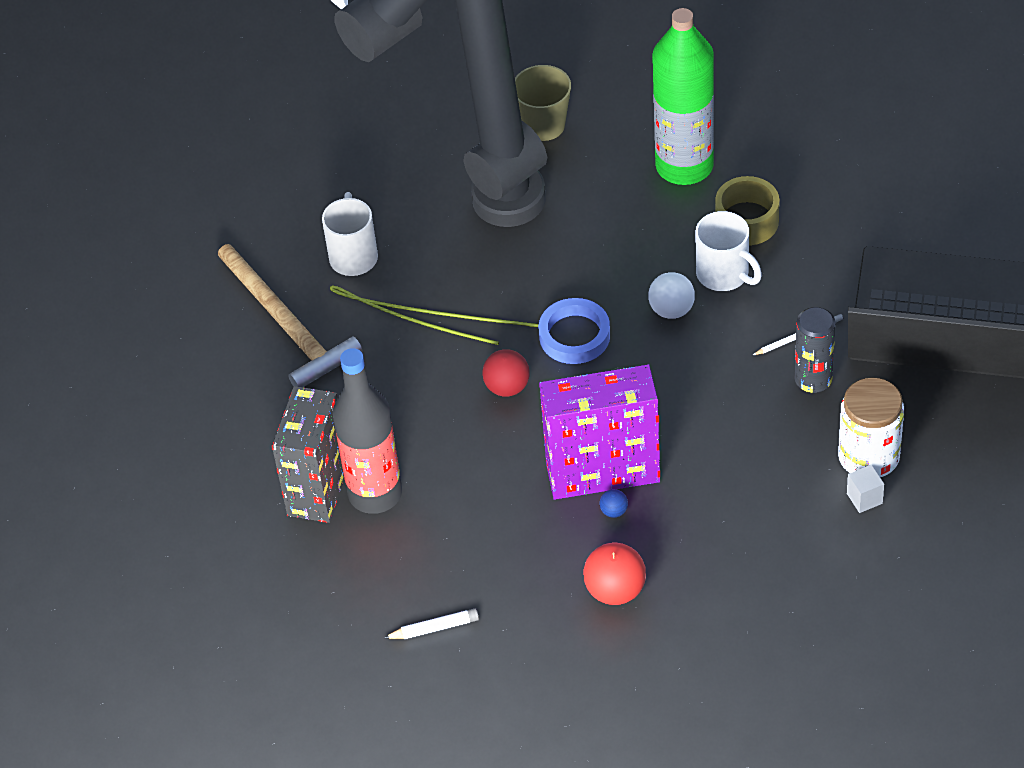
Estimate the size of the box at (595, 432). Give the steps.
Physical size ≈ 15.3 cm
Opposite edges: (544, 441), (657, 422)
Size in the image = √((657 − 544)² + (441 − 422)²) = 115 px
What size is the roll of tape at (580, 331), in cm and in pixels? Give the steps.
Physical size ≈ 10.0 cm
Opposite edges: (539, 331), (609, 331)
Size in the image = 609 − 539 = 70 px
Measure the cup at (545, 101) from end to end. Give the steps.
Physical size ≈ 11.3 cm
Opposite edges: (540, 65), (551, 138)
Size in the image = √((551 − 540)² + (138 − 65)²) = 74 px
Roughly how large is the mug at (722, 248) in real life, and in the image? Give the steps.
Physical size ≈ 11.4 cm
Opposite edges: (714, 212), (732, 289)
Size in the image = √((732 − 714)² + (289 − 212)²) = 79 px
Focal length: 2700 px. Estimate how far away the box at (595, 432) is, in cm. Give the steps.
Distance from the camera = focal length × physical size / size in the image = 2700 × 15.3 / 115 = 359.2 cm
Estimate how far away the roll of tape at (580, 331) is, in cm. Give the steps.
Distance from the camera = focal length × physical size / size in the image = 2700 × 10.0 / 70 = 385.7 cm
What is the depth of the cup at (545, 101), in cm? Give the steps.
Distance from the camera = focal length × physical size / size in the image = 2700 × 11.3 / 74 = 412.3 cm
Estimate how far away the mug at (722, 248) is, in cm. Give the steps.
Distance from the camera = focal length × physical size / size in the image = 2700 × 11.4 / 79 = 389.6 cm
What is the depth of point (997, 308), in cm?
385.6
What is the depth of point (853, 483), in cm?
364.9
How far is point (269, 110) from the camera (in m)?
4.20
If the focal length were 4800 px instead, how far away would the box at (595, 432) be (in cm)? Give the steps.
Distance from the camera = focal length × physical size / size in the image = 4800 × 15.3 / 115 = 638.6 cm
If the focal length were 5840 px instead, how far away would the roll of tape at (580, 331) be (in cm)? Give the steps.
Distance from the camera = focal length × physical size / size in the image = 5840 × 10.0 / 70 = 834.3 cm
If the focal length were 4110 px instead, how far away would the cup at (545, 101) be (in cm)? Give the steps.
Distance from the camera = focal length × physical size / size in the image = 4110 × 11.3 / 74 = 627.6 cm
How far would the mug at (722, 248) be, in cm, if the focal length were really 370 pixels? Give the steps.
Distance from the camera = focal length × physical size / size in the image = 370 × 11.4 / 79 = 53.4 cm
